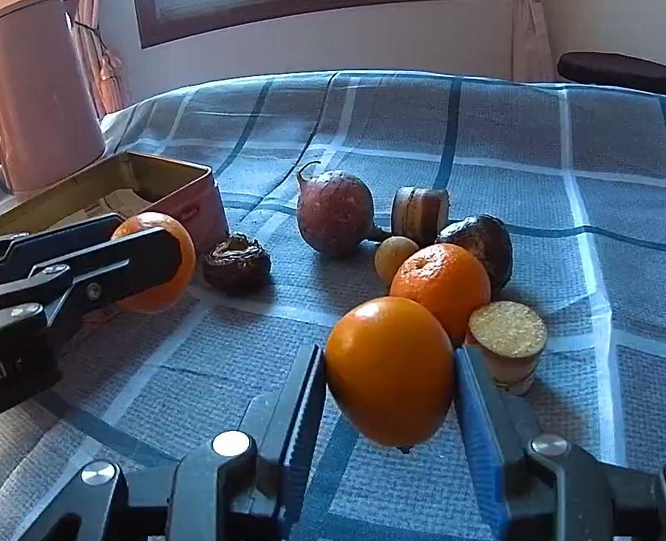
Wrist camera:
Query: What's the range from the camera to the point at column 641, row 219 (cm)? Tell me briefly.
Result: About 26.8 centimetres from the camera.
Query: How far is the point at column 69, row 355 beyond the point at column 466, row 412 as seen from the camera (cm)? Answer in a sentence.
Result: The point at column 69, row 355 sits 13.3 centimetres further back.
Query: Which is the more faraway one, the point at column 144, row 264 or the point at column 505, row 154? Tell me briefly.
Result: the point at column 505, row 154
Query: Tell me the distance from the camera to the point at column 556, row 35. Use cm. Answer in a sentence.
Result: It's roughly 204.7 centimetres from the lens.
